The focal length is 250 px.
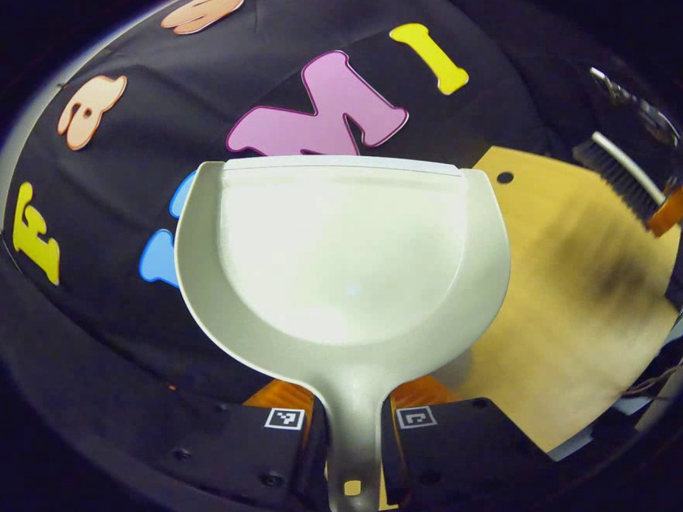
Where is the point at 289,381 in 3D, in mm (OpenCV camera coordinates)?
(-24, 66, 100)

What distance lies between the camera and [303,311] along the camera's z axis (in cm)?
13.5

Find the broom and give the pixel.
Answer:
(615, 176)

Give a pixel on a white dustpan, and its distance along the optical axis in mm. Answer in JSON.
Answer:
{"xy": [347, 250], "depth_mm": 140}

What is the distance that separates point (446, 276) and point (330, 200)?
87 mm

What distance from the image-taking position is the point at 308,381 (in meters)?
0.10

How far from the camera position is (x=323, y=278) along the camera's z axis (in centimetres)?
13.8

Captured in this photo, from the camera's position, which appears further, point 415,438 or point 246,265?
point 246,265

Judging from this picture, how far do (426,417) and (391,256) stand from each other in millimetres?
99

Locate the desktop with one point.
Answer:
(573,289)

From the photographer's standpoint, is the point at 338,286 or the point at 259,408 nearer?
the point at 259,408

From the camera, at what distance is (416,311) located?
5.46 inches

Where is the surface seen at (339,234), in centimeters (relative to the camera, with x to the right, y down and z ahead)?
(-0.1, -1.4, 14.0)

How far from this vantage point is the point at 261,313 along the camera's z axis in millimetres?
132

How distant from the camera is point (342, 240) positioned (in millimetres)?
140

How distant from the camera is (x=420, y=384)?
100 millimetres

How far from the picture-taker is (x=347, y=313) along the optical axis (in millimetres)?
136

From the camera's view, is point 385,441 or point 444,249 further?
point 444,249

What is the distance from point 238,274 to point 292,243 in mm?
37
